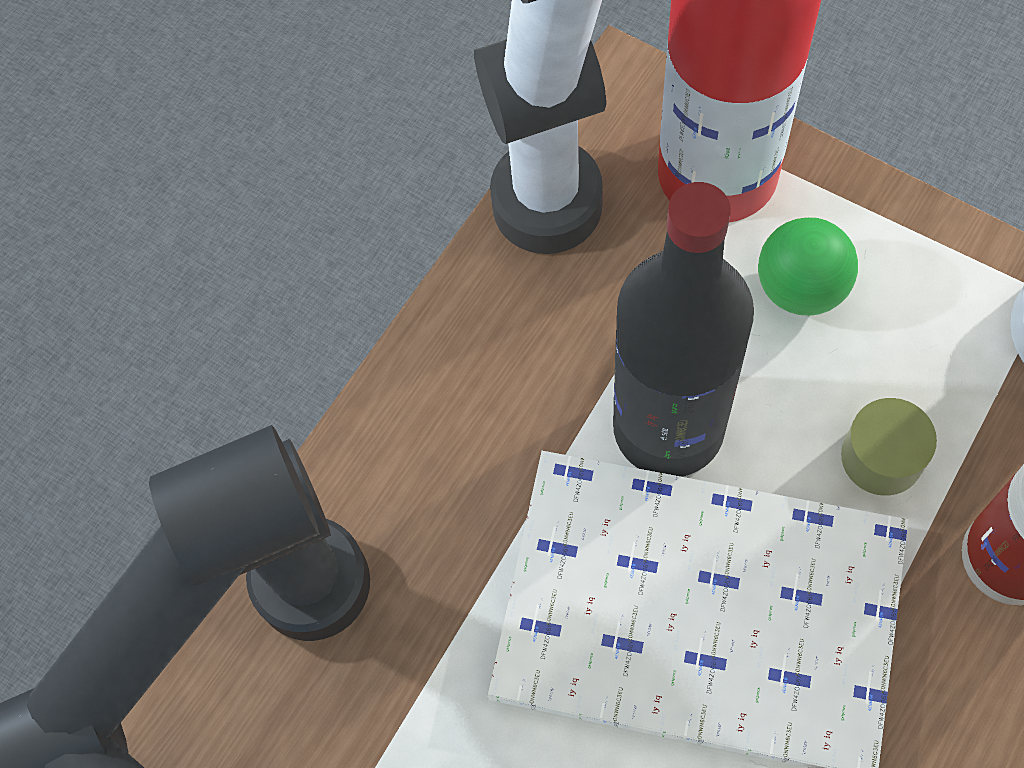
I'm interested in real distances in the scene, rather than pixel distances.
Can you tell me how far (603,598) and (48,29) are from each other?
4.418 ft

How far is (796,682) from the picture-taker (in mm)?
881

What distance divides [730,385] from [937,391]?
0.209 metres

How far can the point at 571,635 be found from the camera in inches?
35.39

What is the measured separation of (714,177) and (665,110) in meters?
0.057

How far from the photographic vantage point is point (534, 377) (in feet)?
3.228

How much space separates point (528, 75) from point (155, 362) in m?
1.010

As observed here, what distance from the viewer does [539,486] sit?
3.073ft

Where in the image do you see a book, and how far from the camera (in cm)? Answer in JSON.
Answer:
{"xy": [703, 613], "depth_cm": 90.0}

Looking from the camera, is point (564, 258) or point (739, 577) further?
point (564, 258)

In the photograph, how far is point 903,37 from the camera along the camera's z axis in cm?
182.2

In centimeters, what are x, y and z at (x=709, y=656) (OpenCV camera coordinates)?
(12.3, 17.0, 88.9)

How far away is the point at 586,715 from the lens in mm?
881

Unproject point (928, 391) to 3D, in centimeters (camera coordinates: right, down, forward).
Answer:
(28.2, 0.5, 96.4)

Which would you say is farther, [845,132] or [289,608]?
[845,132]

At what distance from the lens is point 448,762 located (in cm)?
89.0

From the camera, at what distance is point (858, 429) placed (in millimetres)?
917

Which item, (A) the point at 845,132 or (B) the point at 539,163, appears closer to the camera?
(B) the point at 539,163

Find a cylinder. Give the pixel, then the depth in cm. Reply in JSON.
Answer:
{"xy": [888, 446], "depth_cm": 91.1}
